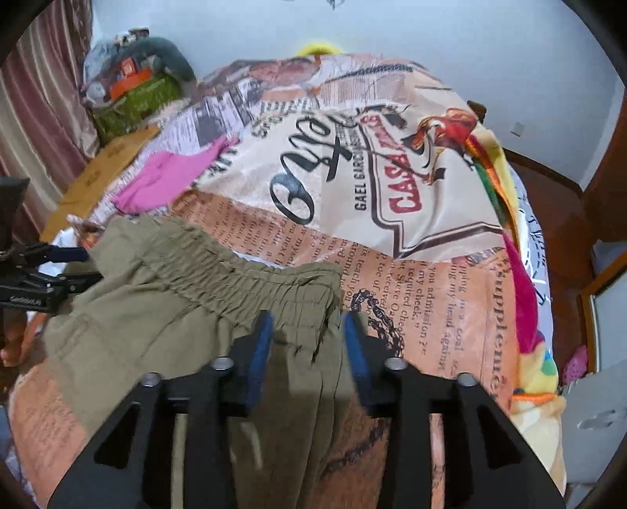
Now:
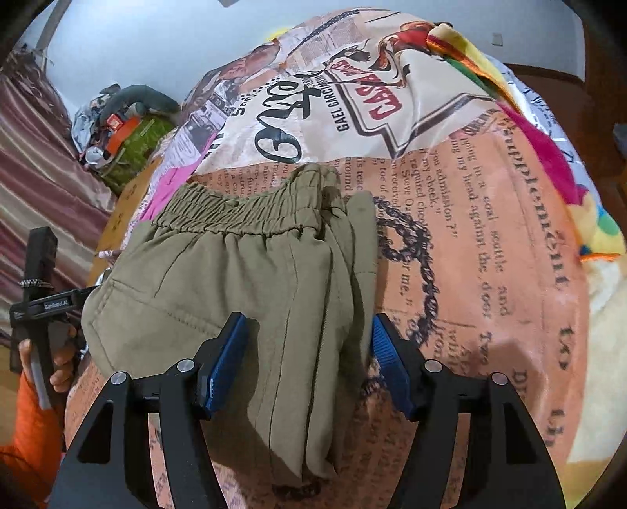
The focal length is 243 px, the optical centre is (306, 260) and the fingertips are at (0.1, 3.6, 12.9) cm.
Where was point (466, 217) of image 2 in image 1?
[438, 340]
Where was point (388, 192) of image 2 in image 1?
[379, 290]
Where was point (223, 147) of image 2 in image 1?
[235, 173]
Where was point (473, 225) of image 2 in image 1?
[441, 349]
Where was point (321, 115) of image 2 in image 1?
[344, 184]
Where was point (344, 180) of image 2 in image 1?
[344, 264]
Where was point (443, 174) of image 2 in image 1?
[433, 294]
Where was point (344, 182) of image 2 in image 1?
[344, 265]
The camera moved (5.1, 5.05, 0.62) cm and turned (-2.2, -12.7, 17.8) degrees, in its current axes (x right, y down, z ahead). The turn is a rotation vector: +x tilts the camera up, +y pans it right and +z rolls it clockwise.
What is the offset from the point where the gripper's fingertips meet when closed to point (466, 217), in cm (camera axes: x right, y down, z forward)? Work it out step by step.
Match in image 1: (438, 340)
Lens distortion: large, but it has little effect on this depth
Without the rotation = (438, 340) rotated by (2.2, 12.7, -17.8) degrees = (538, 283)
Shift in x = 538 - 466 = 72 px
Pixels from centre = 538 - 306 = 232 px
Depth = (focal length · move right - pixels from centre · move ahead) / shift = (243 · 5.1 - 232 · 0.62) / 72 = (1239.3 - 143.84) / 72 = 1095.46 / 72 = 15.2 cm
Right of the camera ≈ 12.1 cm
Down from the camera ≈ -3.3 cm
From the fingertips = (right, down, depth) - fingertips = (12.1, -3.3, 15.2) - (0.1, 3.6, 12.9) = (12.0, -6.9, 2.3) cm
If I closed now, would that point be between the fingertips? no
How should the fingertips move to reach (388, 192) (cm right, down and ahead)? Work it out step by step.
Match in image 1: (379, 290)
Lens distortion: small
Without the rotation = (379, 290) rotated by (2.2, 12.7, -17.8) degrees = (447, 248)
Shift in x = 447 - 388 = 59 px
Pixels from centre = 447 - 306 = 141 px
Depth = (focal length · move right - pixels from centre · move ahead) / shift = (243 · 5.1 - 141 · 0.62) / 59 = (1239.3 - 87.42) / 59 = 1151.88 / 59 = 19.5 cm
Right of the camera ≈ 7.1 cm
Down from the camera ≈ -5.8 cm
From the fingertips = (right, down, depth) - fingertips = (7.1, -5.8, 19.5) - (0.1, 3.6, 12.9) = (7.0, -9.4, 6.6) cm
If I closed now, would that point be between the fingertips? no
